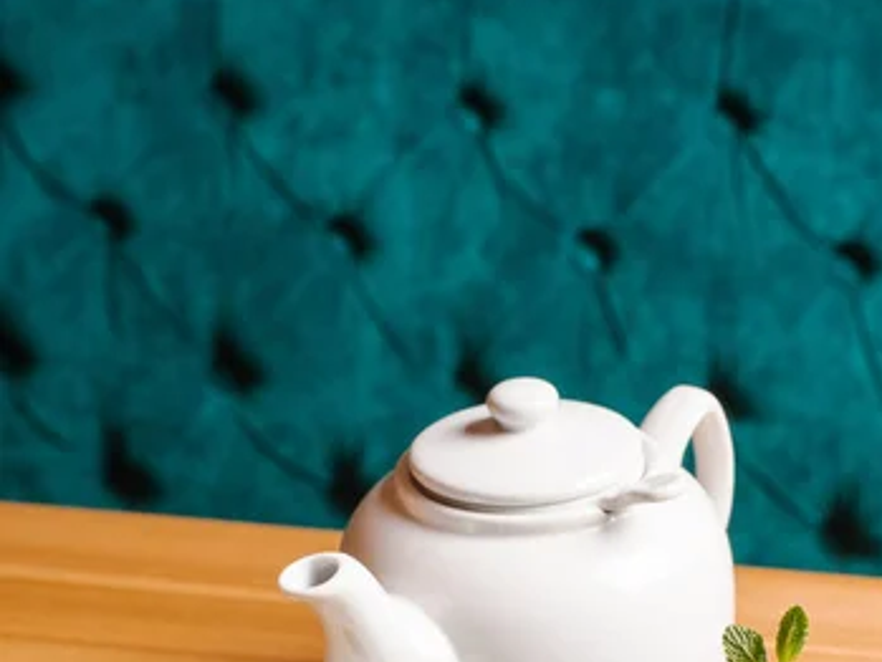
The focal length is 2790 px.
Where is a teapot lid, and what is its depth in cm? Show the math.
Pixel: (526, 451)
Edges: (410, 458), (640, 443)
Apparent size = √((640 - 410)² + (458 - 443)²) = 230 px
Real size ≈ 8.5 cm
Depth = focal length × real size / apparent size = 2790 × 8.5 / 230 = 103.1 cm
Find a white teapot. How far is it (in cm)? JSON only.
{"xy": [529, 582], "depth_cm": 100.2}
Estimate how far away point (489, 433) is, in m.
1.042
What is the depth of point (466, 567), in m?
1.006
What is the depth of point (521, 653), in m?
1.003
